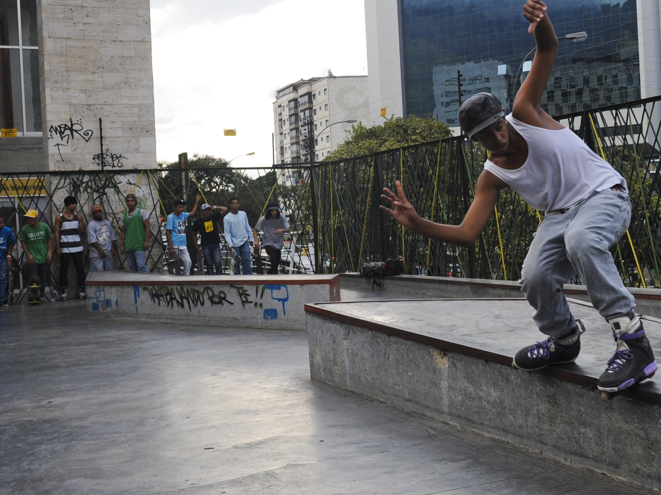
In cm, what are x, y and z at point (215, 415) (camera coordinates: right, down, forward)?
(-78, 115, 502)

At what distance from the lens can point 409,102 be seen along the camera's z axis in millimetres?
79663

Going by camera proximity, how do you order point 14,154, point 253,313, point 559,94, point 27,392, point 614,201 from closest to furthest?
1. point 614,201
2. point 27,392
3. point 253,313
4. point 14,154
5. point 559,94

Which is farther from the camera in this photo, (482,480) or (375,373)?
(375,373)

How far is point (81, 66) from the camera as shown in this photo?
603 inches

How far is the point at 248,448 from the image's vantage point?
4.27m

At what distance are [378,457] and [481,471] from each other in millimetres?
579

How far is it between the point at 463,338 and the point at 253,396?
69.5 inches

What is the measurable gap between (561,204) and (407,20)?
7955cm

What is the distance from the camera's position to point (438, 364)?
4705 millimetres

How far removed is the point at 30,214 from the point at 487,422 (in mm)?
11419

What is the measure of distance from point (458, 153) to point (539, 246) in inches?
302

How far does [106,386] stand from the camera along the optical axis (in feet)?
20.0

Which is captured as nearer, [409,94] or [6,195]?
[6,195]

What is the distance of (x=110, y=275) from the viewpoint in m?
12.0

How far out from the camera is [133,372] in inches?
262

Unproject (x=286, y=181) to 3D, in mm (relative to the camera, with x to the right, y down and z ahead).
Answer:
(-1000, -1499, 16748)

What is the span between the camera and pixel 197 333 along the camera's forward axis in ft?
30.0

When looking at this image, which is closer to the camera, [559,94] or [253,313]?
[253,313]

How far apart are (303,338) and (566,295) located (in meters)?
3.03

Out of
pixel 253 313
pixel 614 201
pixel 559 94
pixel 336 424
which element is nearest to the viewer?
pixel 614 201

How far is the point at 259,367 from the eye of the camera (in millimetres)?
6716

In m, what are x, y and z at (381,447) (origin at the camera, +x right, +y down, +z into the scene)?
(0.28, 1.13, 4.21)
